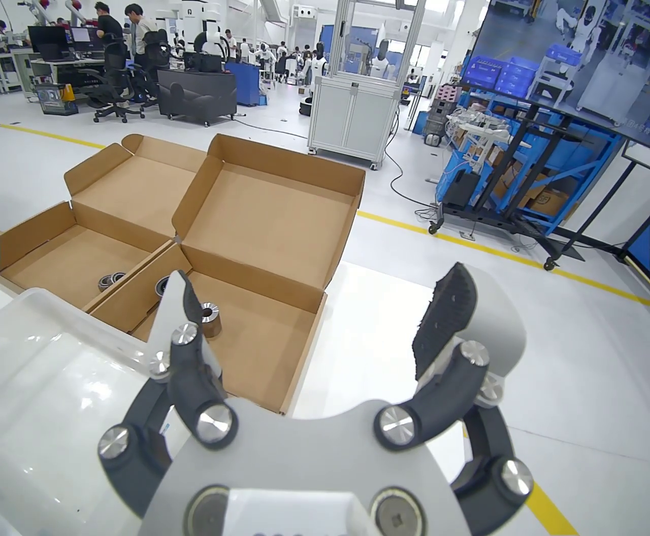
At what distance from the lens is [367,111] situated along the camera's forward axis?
2.451 metres

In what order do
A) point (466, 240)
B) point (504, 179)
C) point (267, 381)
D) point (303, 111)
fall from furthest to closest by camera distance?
point (303, 111) > point (504, 179) > point (466, 240) > point (267, 381)

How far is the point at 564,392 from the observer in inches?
40.83

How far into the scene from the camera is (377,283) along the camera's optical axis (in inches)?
22.21

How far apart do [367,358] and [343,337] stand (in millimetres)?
58

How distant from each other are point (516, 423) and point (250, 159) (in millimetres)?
1375

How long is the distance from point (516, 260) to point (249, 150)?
2153 mm

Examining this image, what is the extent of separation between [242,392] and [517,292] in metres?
1.843

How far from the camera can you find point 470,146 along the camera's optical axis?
2.224 meters

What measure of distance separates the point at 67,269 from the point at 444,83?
5.385 meters

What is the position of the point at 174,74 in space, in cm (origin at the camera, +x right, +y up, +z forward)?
(-170.7, 221.4, 276.3)

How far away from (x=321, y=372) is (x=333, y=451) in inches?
14.76

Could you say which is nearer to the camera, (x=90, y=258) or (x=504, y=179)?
(x=90, y=258)

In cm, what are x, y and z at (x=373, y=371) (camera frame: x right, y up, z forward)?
(9.5, -19.3, 41.1)

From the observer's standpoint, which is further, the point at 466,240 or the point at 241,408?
the point at 466,240

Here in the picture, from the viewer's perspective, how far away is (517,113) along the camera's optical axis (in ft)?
8.435

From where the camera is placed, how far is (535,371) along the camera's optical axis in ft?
3.641

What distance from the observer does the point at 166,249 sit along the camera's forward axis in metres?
0.461

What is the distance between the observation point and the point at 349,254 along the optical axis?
1.606 metres

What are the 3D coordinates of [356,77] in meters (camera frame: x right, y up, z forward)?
(0.404, 1.867, 2.413)

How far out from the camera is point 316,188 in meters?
0.503

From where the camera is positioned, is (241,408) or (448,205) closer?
(241,408)

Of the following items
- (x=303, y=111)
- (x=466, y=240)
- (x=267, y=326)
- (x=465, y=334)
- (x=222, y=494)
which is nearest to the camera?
(x=222, y=494)
